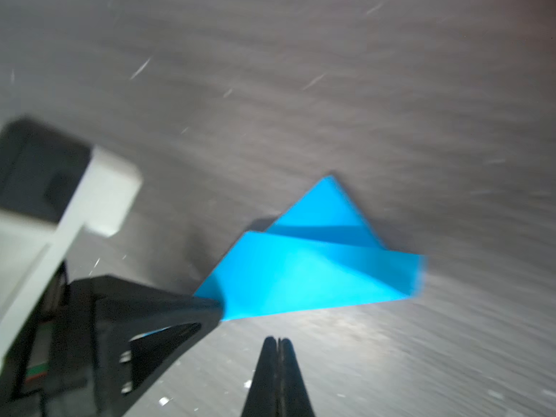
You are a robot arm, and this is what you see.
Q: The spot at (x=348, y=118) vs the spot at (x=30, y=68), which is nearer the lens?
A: the spot at (x=348, y=118)
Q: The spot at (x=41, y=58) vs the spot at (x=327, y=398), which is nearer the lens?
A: the spot at (x=327, y=398)
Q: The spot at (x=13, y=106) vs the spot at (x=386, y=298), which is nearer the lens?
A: the spot at (x=386, y=298)
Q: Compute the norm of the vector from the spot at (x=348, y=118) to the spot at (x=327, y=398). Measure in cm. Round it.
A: approximately 17 cm
